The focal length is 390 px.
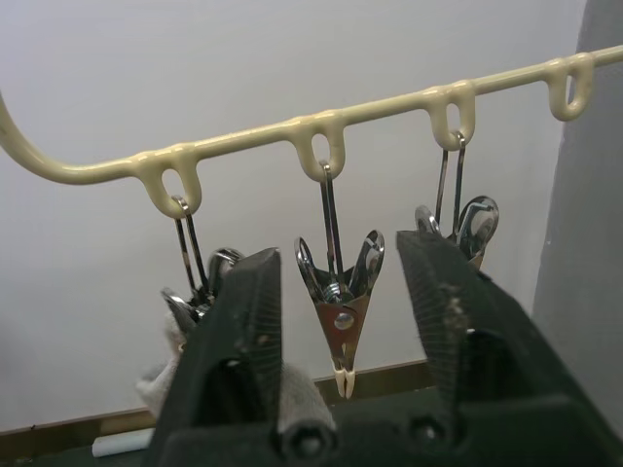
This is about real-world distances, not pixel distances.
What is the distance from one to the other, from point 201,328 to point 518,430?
56 millimetres

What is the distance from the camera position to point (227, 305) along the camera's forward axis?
0.078 m

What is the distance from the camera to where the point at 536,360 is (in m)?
0.066

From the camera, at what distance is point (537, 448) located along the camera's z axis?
0.049 metres

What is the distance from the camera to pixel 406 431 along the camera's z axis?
56mm

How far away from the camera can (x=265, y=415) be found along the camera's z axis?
0.247 ft

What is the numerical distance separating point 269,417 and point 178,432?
1.9 cm

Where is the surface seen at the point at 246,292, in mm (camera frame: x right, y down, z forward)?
(-14, 13, 80)

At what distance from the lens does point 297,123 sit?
0.599 feet

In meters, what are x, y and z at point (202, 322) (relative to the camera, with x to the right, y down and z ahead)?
(-0.022, 0.018, 0.077)

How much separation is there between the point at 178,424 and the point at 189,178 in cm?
14.4

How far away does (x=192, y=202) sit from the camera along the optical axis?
0.200 m

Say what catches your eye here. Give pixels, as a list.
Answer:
- clip [340,301]

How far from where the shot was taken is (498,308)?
0.072m
